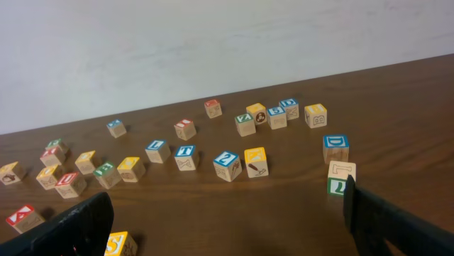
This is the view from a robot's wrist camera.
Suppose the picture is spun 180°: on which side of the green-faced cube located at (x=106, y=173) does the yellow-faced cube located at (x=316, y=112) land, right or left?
left
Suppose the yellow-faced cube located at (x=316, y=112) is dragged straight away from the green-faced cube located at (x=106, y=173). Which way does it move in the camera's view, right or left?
right
